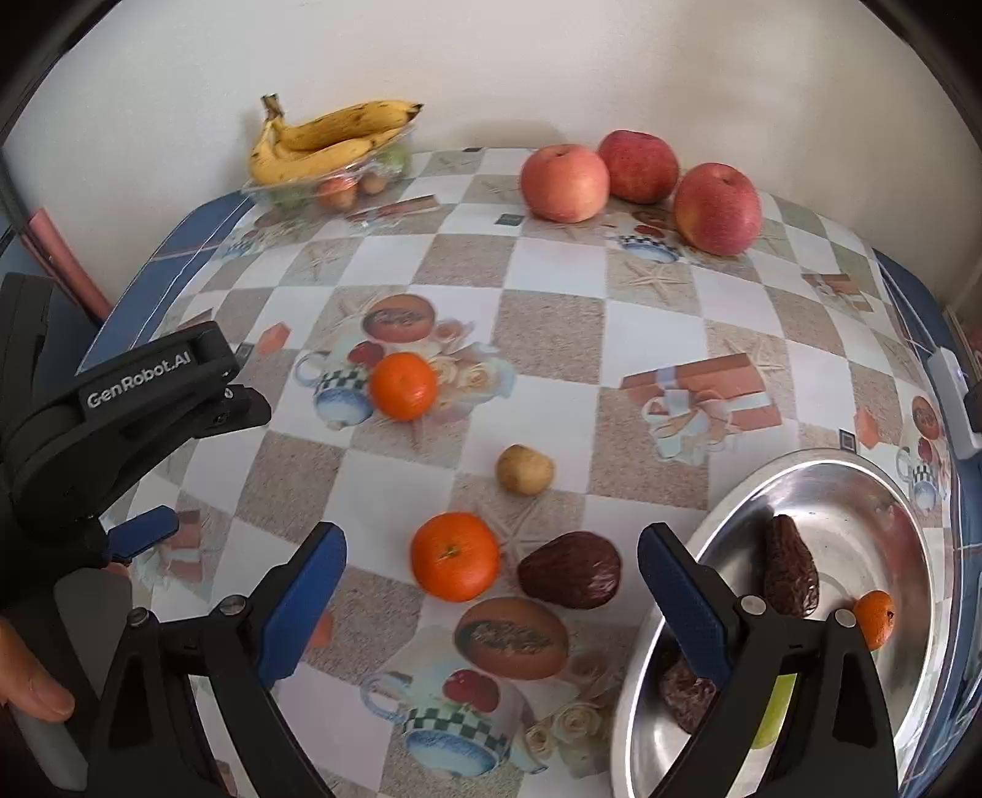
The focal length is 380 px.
<question>For this image, determine the depth of the dark wrinkled fruit at x=574, y=572. Report lengths in centimetres.</question>
<answer>14.2 cm.</answer>
<question>How wide is the small tan fruit at x=523, y=469 where the fingers would close on it, in centimetres?</question>
<answer>2.7 cm.</answer>
<question>Grasp planning: width of the small orange at x=455, y=555, in centimetres?</question>
<answer>3.8 cm.</answer>
<question>What distance separates the steel bowl at x=796, y=483 from the camera, in centimetres?</question>
<answer>14.7 cm.</answer>
